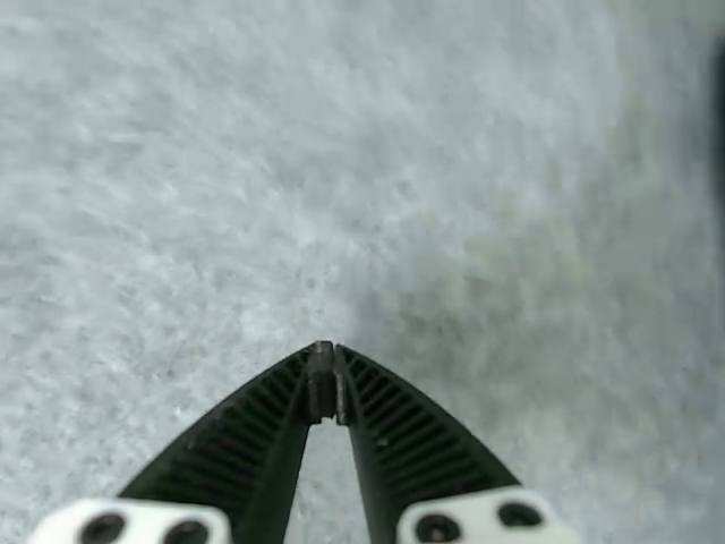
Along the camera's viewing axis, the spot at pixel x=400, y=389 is 10.9 centimetres out.
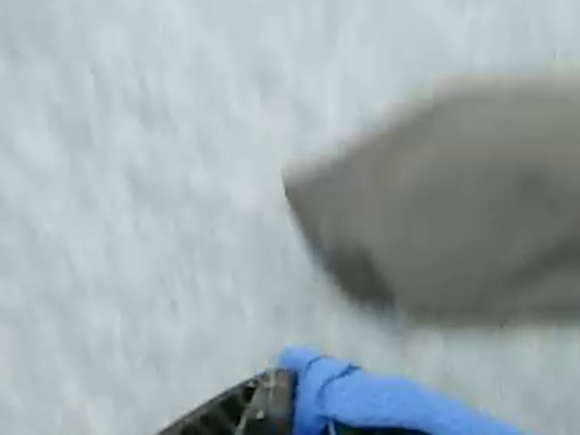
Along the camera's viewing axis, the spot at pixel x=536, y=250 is 33.5 centimetres out.
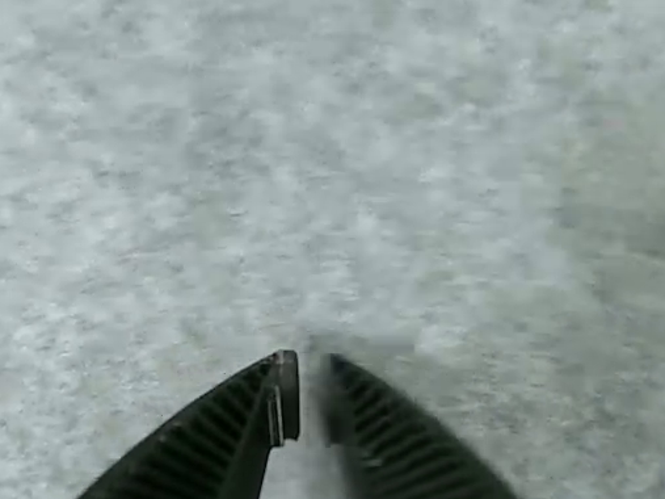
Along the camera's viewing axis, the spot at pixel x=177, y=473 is 9.0 centimetres out.
